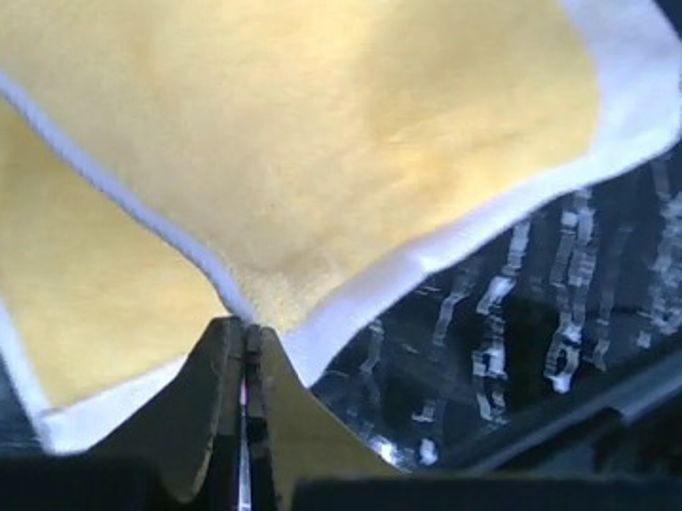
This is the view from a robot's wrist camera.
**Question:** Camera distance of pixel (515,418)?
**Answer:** 40.5 centimeters

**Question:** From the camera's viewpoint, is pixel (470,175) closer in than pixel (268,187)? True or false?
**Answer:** false

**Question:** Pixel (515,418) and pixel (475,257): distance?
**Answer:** 11.0 centimeters

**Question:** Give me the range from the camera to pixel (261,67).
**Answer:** 22.7 centimeters

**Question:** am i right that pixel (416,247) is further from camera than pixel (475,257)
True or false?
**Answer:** false

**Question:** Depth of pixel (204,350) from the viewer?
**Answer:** 11.8 centimeters

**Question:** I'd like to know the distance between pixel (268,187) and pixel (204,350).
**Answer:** 11.5 centimeters

